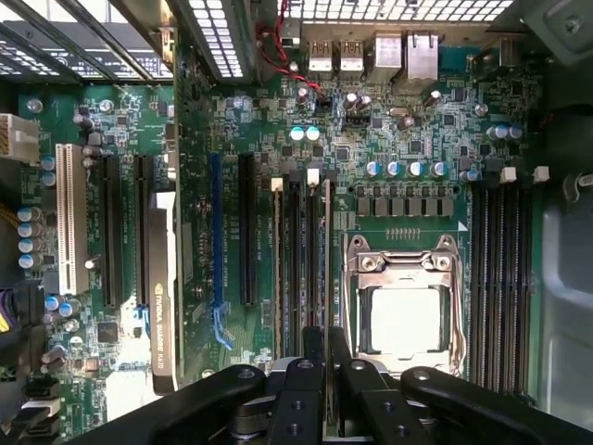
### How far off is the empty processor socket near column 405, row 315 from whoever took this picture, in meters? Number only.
0.222

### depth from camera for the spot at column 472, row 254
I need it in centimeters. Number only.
23.0

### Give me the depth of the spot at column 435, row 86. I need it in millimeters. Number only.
224

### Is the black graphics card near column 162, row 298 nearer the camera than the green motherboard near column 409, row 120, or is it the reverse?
black graphics card

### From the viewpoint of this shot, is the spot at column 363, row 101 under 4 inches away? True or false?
False

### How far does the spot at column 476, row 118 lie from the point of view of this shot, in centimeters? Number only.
22.7

